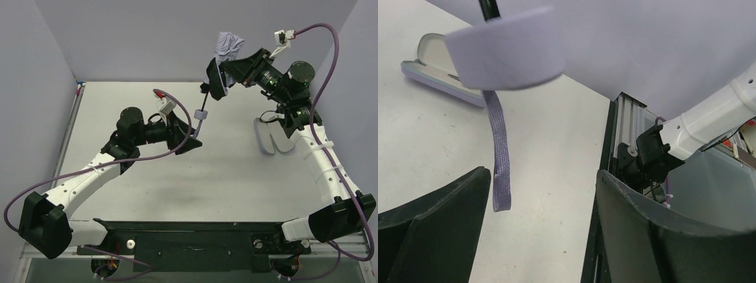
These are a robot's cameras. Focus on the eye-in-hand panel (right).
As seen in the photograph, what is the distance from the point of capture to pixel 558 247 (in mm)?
431

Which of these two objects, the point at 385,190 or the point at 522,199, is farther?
the point at 522,199

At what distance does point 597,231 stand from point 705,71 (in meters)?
0.52

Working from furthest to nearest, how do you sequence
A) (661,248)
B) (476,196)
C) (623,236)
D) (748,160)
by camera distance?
(748,160) > (476,196) > (623,236) > (661,248)

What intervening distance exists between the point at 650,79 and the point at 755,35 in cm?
24.6

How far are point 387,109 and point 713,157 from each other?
2.907 feet

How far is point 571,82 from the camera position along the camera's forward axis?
2.376 ft

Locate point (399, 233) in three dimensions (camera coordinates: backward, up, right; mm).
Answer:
(-60, -23, -42)

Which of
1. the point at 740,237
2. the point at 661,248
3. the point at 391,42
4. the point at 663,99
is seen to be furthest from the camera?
the point at 663,99

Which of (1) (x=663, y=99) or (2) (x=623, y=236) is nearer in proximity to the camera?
(2) (x=623, y=236)

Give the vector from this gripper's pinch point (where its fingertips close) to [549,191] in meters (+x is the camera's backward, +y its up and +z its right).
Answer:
(-0.337, -0.078, -0.019)

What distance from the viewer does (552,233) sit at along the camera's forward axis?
0.44 m

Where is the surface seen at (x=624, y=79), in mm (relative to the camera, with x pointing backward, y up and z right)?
(-763, 180, 167)

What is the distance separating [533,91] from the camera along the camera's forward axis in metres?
0.63

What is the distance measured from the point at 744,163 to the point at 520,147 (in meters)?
0.80

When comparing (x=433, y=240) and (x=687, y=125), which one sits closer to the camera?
(x=433, y=240)

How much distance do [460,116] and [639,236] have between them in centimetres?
48.3

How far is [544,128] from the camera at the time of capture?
0.57 meters

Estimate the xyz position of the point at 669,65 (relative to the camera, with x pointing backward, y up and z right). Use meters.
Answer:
(-0.709, 0.204, 0.275)

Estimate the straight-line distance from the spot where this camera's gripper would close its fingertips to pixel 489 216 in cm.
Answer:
30.0

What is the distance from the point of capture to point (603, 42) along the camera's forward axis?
699mm

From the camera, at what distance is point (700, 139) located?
17.60 inches

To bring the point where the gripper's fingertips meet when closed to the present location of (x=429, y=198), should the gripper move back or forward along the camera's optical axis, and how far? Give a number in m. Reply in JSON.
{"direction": "back", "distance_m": 0.057}

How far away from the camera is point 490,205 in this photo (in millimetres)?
418

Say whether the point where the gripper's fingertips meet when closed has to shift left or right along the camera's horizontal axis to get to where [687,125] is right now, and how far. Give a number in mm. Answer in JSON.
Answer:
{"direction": "right", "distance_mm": 219}

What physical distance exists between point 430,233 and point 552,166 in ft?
1.48

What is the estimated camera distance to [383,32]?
523 mm
